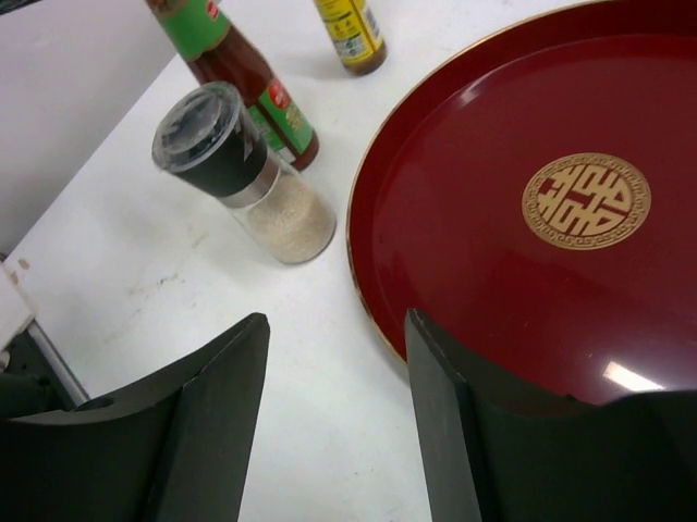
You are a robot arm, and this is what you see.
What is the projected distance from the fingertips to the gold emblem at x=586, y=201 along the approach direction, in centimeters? 11.7 centimeters
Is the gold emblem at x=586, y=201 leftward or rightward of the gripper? right
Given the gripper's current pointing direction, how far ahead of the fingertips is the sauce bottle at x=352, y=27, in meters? 0.306 meters
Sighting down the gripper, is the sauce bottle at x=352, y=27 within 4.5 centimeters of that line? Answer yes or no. yes
